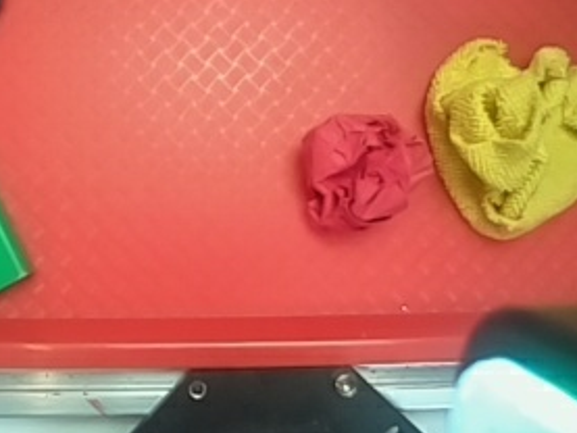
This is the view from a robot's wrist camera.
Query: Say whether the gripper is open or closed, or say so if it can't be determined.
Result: Can't be determined
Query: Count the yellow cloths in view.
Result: One
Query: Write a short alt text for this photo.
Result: A crumpled red item and a yellow cloth lie on a red textured surface, with part of a green object at the left edge.
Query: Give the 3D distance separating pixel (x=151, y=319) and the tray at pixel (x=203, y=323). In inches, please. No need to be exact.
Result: 1in
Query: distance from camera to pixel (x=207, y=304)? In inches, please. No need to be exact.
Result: 12in
